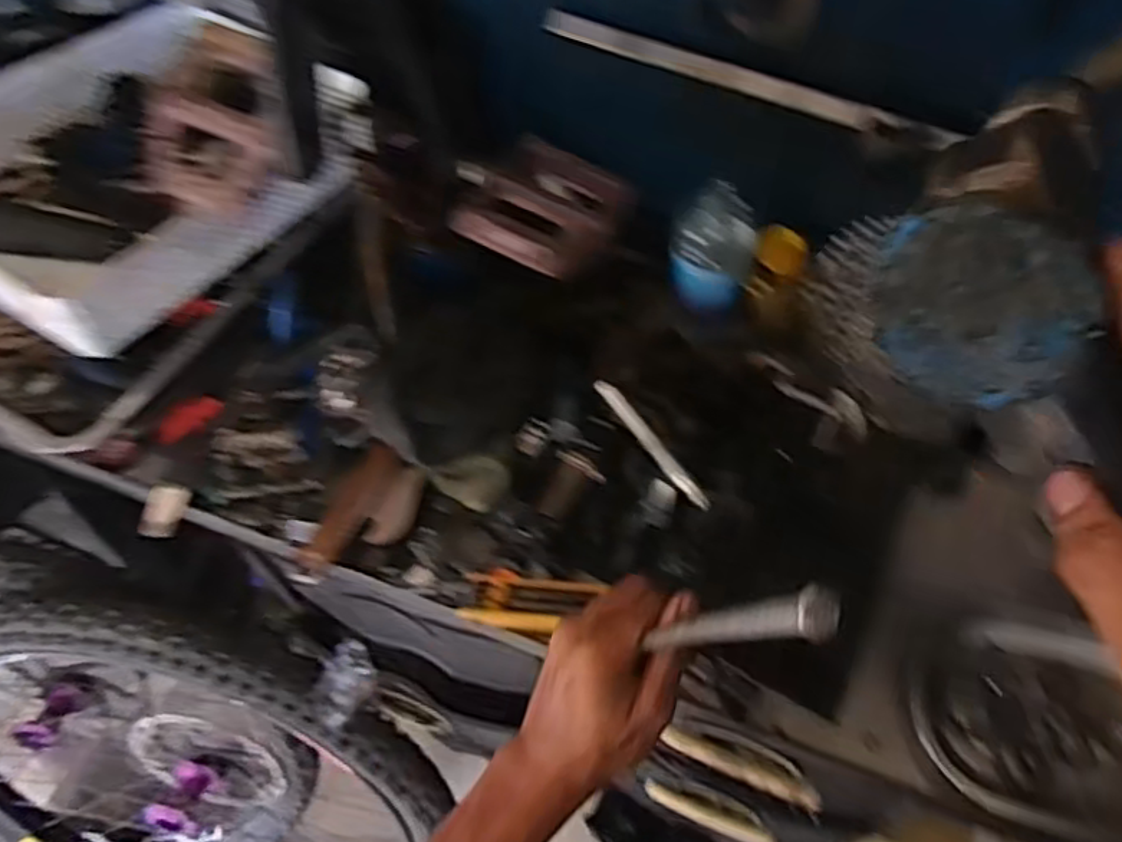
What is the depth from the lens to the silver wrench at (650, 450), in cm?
68.3
